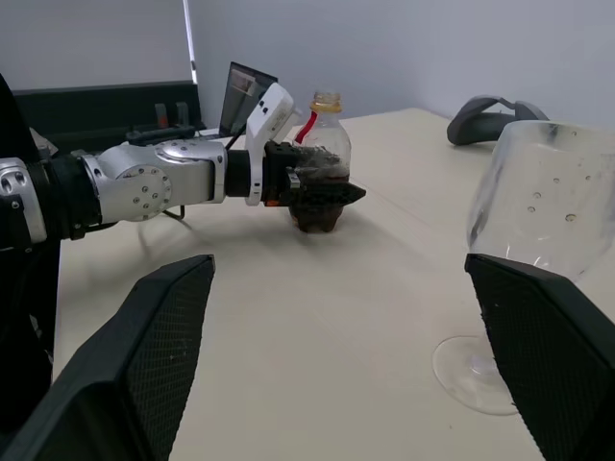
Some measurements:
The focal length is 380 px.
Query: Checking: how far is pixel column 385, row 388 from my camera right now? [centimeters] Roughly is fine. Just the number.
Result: 26
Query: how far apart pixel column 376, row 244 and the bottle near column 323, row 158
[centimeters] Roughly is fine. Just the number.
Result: 11
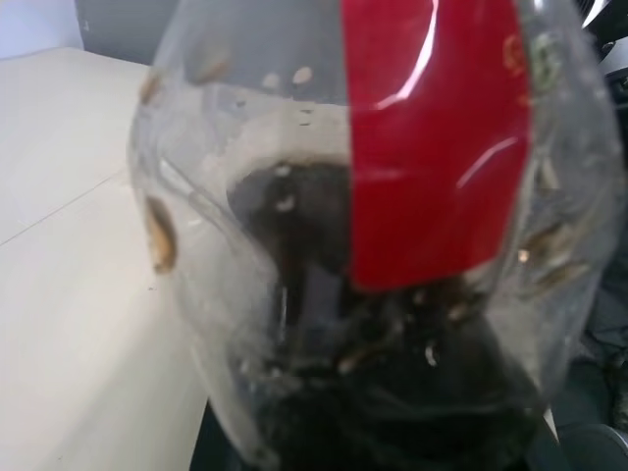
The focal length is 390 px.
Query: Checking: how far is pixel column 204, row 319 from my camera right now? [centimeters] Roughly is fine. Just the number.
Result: 20
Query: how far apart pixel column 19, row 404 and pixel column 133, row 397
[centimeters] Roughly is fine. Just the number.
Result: 6
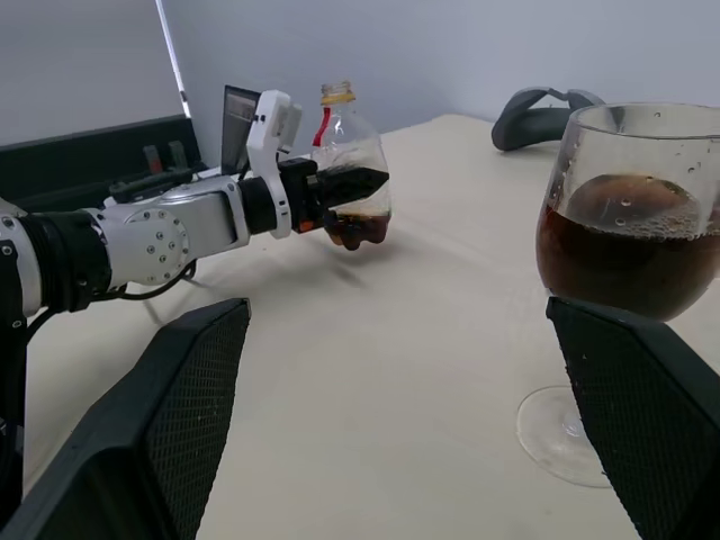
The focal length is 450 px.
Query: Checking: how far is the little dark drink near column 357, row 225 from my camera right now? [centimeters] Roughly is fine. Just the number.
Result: 42
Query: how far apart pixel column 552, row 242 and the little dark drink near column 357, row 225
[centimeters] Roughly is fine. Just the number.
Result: 25
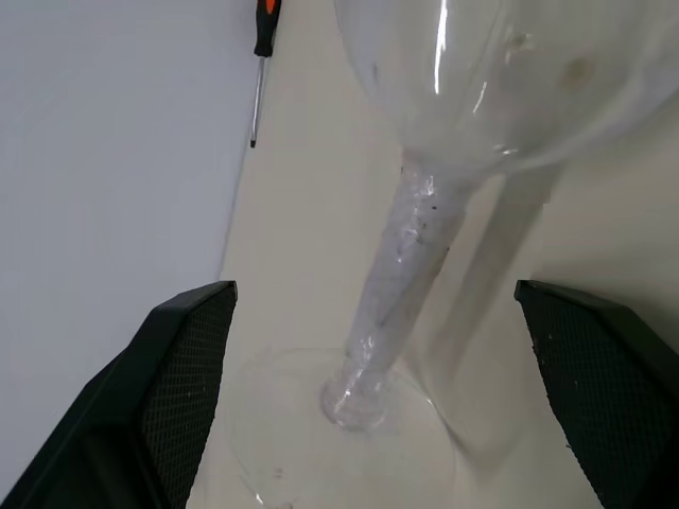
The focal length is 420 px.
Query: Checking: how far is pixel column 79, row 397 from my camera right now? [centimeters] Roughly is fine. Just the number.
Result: 6
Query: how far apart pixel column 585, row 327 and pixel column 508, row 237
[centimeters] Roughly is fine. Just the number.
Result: 4
